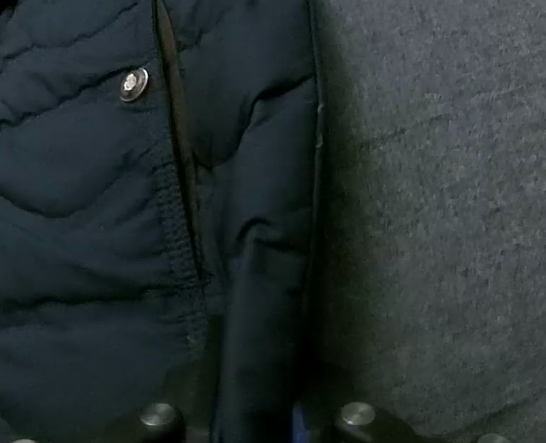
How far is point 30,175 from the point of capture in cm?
18.3

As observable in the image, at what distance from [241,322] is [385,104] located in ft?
0.296

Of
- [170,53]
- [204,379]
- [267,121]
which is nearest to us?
[204,379]

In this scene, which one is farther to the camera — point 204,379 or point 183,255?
point 183,255

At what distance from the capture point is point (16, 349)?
0.164m

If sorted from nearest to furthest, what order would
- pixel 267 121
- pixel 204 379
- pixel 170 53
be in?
pixel 204 379
pixel 267 121
pixel 170 53

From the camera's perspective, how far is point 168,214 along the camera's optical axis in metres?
0.157

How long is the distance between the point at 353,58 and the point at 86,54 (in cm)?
12.9

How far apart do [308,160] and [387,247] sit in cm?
3.7

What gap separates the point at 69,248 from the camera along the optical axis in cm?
16.3

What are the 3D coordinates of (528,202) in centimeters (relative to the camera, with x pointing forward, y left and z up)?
(12.0, -7.8, 0.5)

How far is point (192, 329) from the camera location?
0.478 feet

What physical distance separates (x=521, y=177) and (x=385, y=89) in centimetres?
5.7

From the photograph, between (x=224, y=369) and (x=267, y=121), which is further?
(x=267, y=121)

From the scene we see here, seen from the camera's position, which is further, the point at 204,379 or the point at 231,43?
the point at 231,43

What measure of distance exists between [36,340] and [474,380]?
0.165 m

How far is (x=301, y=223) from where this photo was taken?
0.123 m

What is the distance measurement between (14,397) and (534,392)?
0.632 ft

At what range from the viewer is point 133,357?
0.148 meters

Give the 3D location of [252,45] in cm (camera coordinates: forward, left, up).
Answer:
(15.3, 0.7, 6.4)

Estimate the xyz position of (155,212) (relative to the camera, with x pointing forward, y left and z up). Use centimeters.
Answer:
(15.8, 4.3, 0.3)

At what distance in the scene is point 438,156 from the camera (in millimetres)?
137

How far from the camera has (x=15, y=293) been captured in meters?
0.169
